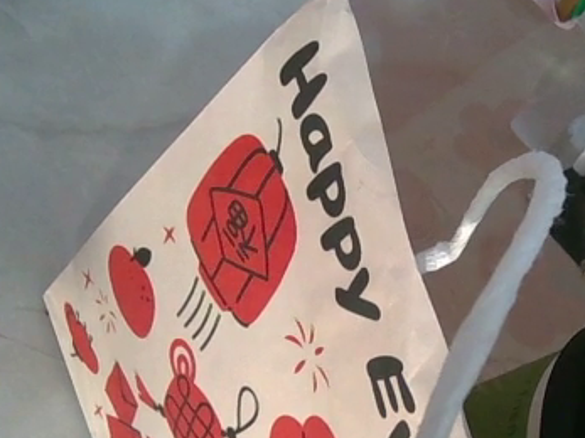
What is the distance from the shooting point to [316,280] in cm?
15.2

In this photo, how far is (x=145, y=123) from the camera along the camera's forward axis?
431 millimetres

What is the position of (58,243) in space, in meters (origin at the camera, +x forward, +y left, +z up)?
(0.377, 0.126, -0.014)

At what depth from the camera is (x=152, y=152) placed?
0.43 metres

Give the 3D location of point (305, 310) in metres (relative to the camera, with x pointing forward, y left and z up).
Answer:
(0.156, -0.003, -0.022)

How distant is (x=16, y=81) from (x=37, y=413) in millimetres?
189

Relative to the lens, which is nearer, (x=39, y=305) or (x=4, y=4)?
(x=39, y=305)

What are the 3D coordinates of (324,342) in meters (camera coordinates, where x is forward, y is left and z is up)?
(0.151, -0.008, -0.029)

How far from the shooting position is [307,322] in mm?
156

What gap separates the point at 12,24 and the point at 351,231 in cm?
34.7

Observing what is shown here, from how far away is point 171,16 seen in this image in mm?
474

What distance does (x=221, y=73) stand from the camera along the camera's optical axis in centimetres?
47.4

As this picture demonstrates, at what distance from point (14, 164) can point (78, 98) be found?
5.9 centimetres

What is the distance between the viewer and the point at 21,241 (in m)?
0.37

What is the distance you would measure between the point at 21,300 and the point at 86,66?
15.3cm

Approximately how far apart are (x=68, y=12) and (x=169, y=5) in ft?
0.23

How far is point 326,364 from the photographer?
151mm

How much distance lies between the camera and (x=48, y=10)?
1.416 ft

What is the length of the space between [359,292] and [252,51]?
0.38 m
